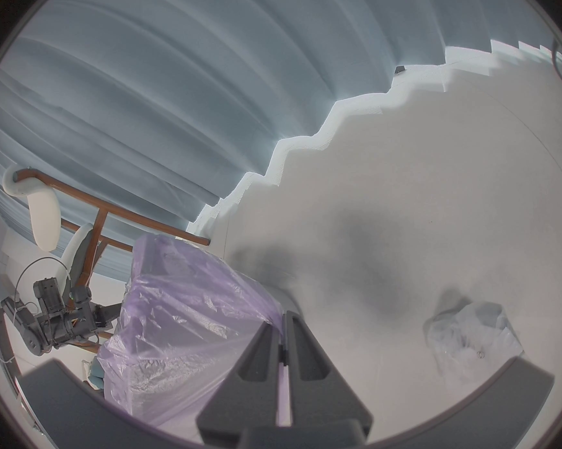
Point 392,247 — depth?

198 mm

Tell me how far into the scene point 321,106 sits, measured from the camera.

347 mm

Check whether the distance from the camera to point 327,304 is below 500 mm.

Yes

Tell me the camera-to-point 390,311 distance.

169 mm

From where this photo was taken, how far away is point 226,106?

345 mm

